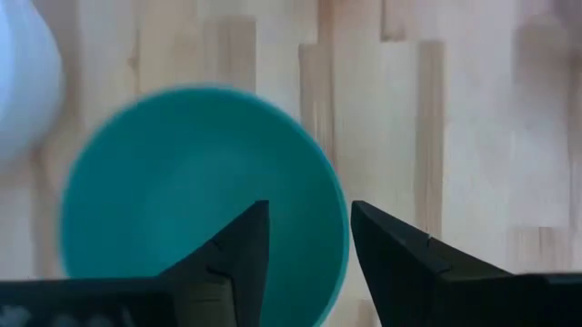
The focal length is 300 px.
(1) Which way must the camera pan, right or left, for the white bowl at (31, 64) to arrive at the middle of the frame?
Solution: left
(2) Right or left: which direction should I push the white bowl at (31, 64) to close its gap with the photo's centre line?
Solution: right
